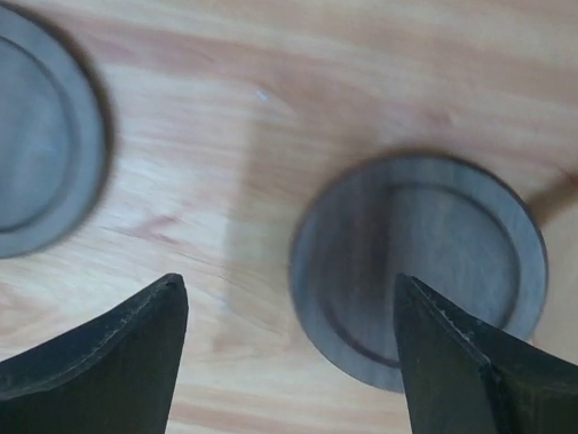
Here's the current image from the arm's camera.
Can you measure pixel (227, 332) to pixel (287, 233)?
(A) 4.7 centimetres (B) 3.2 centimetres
(A) 4.7 centimetres
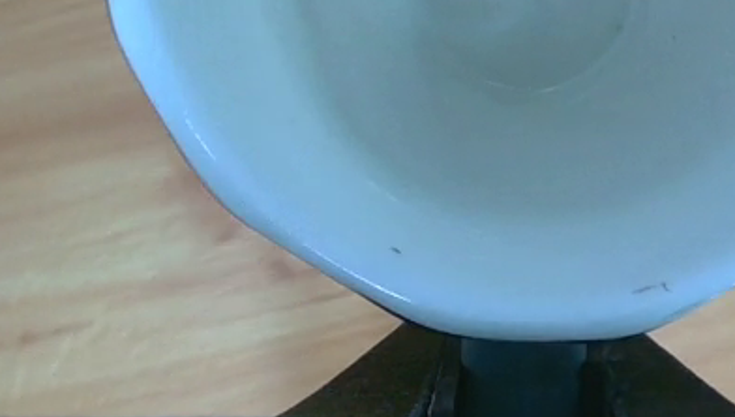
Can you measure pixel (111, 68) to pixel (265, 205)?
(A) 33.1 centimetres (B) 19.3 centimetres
(B) 19.3 centimetres
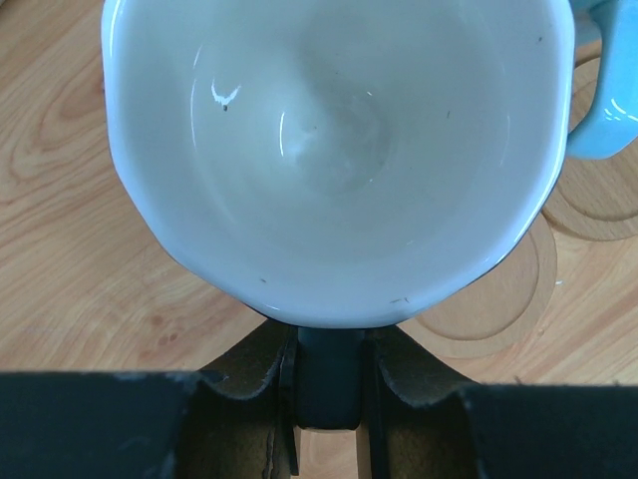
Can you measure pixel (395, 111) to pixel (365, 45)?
2.0 centimetres
